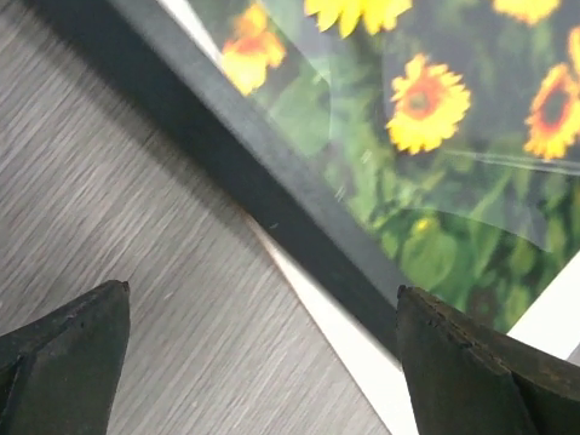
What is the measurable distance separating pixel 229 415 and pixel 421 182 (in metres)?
0.127

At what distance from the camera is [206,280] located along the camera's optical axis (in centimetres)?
19.1

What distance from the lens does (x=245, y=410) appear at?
0.682 feet

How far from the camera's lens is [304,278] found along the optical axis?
0.211 metres

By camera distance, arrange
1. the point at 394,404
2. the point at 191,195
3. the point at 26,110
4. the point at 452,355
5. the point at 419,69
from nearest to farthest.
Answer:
1. the point at 452,355
2. the point at 26,110
3. the point at 191,195
4. the point at 419,69
5. the point at 394,404

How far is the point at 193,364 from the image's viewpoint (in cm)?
19.4

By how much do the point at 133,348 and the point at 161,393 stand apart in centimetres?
2.2

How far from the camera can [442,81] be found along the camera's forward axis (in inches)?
9.01

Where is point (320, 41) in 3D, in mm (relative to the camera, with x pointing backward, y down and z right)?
(-197, -65, 11)

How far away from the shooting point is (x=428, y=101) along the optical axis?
22.7 centimetres

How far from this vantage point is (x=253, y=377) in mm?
208

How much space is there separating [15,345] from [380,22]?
176 mm

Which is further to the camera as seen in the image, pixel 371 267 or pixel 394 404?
pixel 394 404

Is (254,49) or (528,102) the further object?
(528,102)

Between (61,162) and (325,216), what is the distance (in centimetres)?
9.8

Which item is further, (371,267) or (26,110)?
(371,267)

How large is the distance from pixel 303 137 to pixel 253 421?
0.379 feet

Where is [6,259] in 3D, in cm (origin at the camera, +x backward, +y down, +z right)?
(-15.7, 1.3, -8.8)

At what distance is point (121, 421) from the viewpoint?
18.3 centimetres

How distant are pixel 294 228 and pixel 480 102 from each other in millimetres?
109

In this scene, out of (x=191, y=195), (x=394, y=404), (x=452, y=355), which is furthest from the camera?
(x=394, y=404)

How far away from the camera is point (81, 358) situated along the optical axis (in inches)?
4.27

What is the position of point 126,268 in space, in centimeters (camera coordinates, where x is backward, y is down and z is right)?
(-17.6, 1.7, -5.6)
